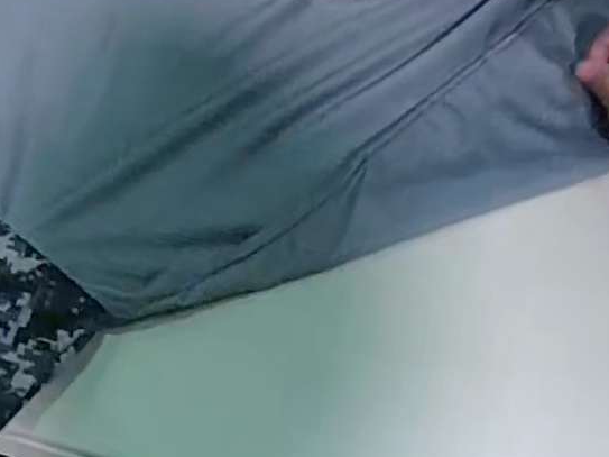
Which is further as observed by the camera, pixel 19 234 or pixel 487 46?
pixel 487 46

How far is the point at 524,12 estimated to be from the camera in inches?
21.74

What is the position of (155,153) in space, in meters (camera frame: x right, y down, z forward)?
(-0.095, -0.047, 0.443)

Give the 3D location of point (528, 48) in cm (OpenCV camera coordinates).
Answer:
(14.4, -12.3, 53.9)

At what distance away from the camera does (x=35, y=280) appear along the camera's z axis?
14.47 inches

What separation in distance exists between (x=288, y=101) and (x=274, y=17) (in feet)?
0.247

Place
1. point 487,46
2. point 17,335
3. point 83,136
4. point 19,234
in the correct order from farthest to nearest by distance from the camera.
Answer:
point 487,46, point 83,136, point 19,234, point 17,335

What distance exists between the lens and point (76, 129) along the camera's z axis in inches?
17.33

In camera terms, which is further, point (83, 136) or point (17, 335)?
point (83, 136)

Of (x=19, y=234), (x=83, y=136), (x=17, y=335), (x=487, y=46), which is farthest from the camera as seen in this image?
(x=487, y=46)

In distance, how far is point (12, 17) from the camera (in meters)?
0.481

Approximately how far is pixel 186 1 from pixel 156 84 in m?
0.077

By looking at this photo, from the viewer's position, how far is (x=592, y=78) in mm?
523

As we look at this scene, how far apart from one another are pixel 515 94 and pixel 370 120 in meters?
0.098

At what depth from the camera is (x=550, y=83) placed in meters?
0.524

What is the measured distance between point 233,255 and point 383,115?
147 mm

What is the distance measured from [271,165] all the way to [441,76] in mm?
136

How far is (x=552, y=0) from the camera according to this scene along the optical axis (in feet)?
1.850

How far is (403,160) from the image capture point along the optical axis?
467 mm

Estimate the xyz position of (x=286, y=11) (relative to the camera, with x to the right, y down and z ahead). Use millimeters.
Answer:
(-17, -154, 522)

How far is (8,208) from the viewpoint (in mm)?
396

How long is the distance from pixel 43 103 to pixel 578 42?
0.367 m
